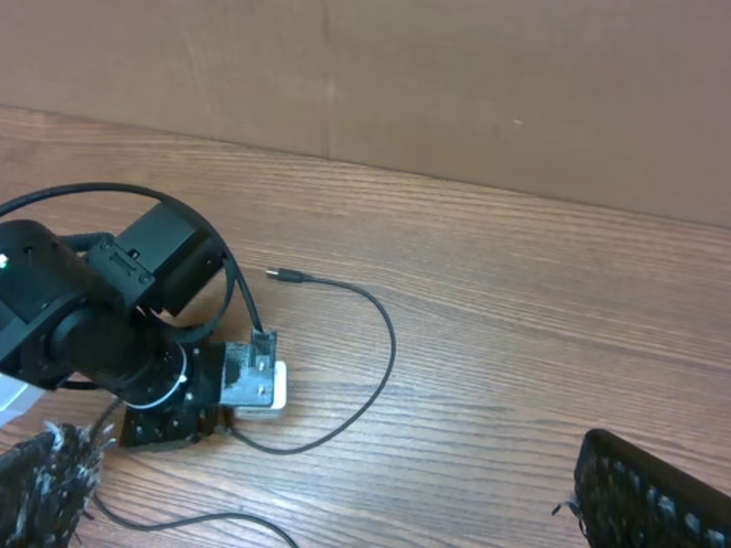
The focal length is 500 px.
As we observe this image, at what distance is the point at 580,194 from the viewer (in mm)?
581

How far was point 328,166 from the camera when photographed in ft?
1.984

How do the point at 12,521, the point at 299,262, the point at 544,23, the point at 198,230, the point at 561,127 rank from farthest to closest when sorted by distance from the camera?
the point at 299,262, the point at 561,127, the point at 544,23, the point at 198,230, the point at 12,521

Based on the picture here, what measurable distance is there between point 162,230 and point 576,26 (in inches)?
14.08

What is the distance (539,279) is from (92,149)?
56.3 cm

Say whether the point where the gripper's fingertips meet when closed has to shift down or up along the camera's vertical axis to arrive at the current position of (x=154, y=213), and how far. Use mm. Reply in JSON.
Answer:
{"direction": "up", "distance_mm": 76}

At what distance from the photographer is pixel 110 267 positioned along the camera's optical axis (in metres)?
0.310

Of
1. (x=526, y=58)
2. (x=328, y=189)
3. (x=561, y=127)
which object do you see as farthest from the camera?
(x=328, y=189)

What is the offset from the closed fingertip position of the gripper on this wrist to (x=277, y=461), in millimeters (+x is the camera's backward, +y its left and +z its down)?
(-371, 78, 144)

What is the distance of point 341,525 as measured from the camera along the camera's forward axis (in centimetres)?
44.6

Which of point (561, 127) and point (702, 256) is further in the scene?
point (702, 256)

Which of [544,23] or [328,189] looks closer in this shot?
[544,23]

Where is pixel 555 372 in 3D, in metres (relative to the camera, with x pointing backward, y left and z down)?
(-0.511, -0.191, 0.099)

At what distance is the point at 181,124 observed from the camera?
59.9 cm

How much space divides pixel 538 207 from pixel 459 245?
11.0 cm

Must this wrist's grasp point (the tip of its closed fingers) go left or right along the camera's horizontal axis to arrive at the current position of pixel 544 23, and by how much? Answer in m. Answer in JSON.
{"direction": "right", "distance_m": 0.149}

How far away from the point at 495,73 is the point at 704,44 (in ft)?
0.515

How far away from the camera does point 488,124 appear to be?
0.512m

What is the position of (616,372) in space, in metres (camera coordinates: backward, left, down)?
(-0.514, -0.253, 0.100)

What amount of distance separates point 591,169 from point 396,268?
23.5 cm

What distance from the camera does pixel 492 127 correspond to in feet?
1.692

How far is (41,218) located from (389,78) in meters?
0.432

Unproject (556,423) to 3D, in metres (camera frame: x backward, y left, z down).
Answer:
(-0.491, -0.185, 0.146)

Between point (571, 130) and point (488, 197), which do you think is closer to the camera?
point (571, 130)

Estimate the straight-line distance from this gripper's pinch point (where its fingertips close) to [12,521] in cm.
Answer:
5.3

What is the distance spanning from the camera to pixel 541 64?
1.438 ft

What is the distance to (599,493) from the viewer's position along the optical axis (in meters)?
0.090
